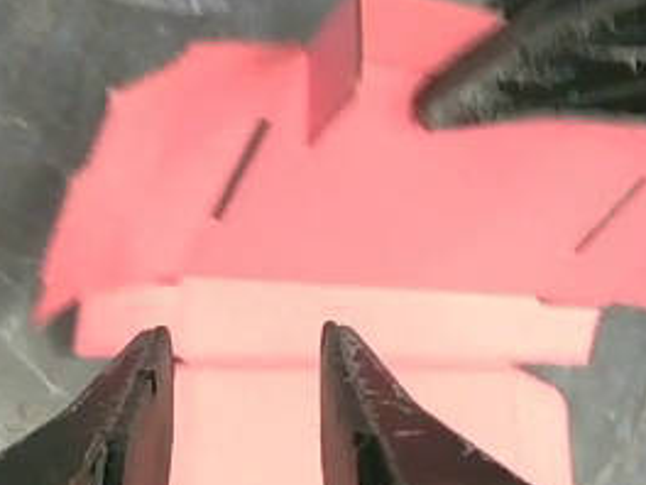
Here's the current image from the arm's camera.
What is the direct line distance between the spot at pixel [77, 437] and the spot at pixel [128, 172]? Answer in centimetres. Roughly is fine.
around 11 centimetres
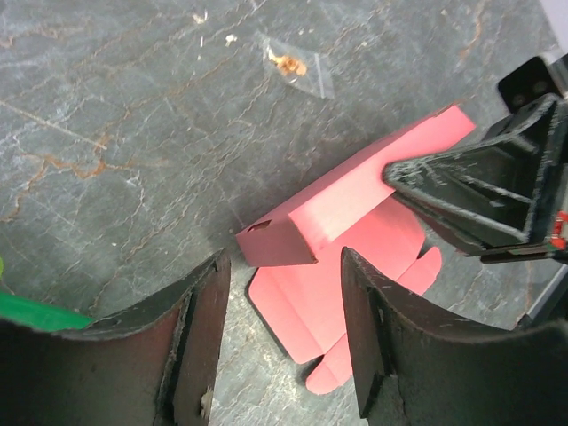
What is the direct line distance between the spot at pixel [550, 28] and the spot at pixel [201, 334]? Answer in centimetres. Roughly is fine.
around 64 centimetres
